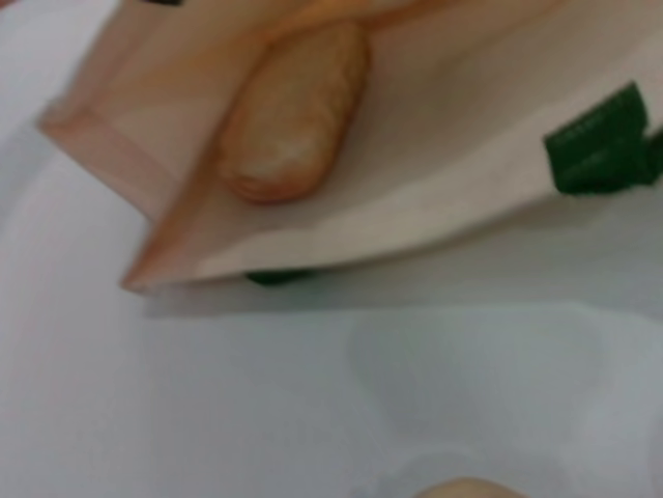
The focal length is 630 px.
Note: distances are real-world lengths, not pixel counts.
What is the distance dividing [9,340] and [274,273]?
0.15 m

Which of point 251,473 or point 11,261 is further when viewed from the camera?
point 11,261

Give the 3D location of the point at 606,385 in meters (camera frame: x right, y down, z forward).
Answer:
(0.098, 0.049, 0.232)

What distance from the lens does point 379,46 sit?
34.1 cm

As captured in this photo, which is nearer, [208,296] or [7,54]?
[208,296]

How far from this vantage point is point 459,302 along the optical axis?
270mm

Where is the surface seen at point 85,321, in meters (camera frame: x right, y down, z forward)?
(-0.132, 0.037, 0.330)

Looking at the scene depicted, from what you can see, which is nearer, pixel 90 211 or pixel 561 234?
pixel 561 234

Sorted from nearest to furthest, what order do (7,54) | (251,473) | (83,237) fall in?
(251,473), (83,237), (7,54)

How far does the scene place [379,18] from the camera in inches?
13.43

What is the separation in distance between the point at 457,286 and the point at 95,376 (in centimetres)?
17.8

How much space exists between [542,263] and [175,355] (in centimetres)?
17.3

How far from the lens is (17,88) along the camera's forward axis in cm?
50.6

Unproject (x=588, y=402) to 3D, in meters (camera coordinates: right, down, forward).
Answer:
(0.091, 0.055, 0.231)

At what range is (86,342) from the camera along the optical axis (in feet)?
1.05

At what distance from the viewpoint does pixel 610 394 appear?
230 millimetres

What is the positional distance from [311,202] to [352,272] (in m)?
0.04

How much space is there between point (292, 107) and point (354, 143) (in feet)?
0.12

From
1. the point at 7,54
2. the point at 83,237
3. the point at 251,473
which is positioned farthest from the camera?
the point at 7,54

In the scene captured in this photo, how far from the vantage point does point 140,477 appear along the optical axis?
0.27m

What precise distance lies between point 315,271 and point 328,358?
1.87 inches

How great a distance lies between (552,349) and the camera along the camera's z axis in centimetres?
24.7

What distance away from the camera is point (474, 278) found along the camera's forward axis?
0.903 feet
